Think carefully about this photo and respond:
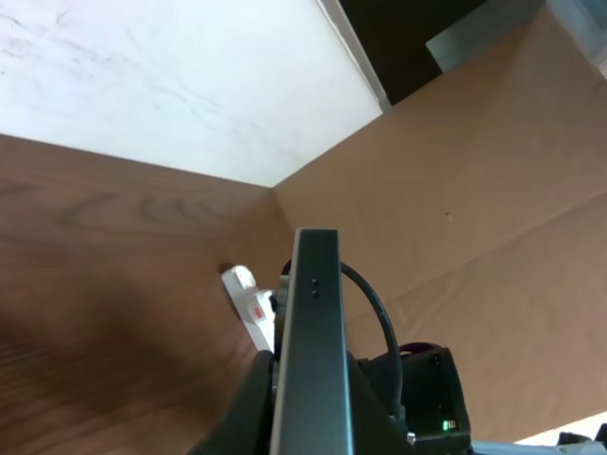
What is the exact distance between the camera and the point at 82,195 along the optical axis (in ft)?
1.668

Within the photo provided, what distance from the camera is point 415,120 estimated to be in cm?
98.3

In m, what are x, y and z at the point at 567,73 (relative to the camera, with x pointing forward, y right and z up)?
(0.859, 0.559, 0.326)

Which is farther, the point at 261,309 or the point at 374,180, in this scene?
the point at 374,180

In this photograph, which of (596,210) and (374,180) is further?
(374,180)

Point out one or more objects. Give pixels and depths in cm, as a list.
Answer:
- phone (312, 317): 8.6 cm
- socket (249, 301): 66.8 cm
- cardboard wall (493, 190): 91.7 cm

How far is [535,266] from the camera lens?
0.883 m

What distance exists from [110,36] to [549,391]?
3.294 feet

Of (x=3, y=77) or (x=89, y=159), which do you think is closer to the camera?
(x=3, y=77)

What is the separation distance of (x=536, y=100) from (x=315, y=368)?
39.21 inches

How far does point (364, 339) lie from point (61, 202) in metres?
0.763

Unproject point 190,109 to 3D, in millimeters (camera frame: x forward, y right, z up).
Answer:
(593, -163, 170)

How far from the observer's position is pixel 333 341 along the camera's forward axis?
0.081m

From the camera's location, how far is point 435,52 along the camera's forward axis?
3.170 feet

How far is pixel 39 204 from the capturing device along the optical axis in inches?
17.54

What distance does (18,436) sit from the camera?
1.038ft

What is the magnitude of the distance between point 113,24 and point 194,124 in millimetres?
243

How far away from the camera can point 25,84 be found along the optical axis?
406mm
